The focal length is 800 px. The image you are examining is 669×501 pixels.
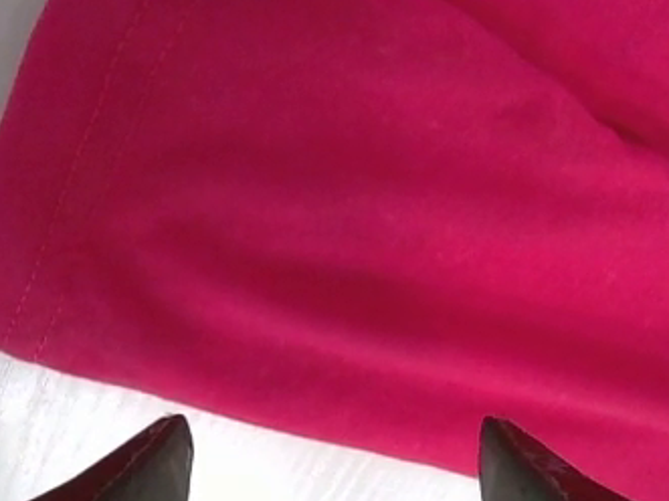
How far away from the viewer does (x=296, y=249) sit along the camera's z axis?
0.558 feet

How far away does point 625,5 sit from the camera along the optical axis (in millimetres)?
154

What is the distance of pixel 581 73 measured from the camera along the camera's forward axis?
161 millimetres

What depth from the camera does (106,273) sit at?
0.166 metres

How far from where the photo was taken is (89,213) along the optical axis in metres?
0.159

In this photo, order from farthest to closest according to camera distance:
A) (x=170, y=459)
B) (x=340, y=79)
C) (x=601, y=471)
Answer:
(x=601, y=471) > (x=340, y=79) > (x=170, y=459)

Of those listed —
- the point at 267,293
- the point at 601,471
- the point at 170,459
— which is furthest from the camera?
the point at 601,471

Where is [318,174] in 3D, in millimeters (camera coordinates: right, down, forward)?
(-3, -15, 163)

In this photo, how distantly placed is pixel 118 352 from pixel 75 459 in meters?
0.041

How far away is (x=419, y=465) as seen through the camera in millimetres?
210

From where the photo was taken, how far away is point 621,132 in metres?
0.170

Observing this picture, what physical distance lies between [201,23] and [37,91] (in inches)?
1.24

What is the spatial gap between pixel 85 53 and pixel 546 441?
13.9 cm

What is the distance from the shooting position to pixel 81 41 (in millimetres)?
145

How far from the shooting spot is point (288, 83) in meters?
0.152

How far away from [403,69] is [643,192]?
0.198ft

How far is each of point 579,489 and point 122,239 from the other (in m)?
0.100

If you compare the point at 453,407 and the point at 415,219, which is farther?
the point at 453,407

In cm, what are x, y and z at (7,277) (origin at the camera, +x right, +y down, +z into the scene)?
(-6.5, 0.5, 16.3)

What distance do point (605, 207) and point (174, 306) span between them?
0.305ft

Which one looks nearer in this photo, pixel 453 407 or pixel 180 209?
pixel 180 209

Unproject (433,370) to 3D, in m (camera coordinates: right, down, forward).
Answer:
(0.023, 0.027, 0.186)

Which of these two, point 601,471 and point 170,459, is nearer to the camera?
point 170,459
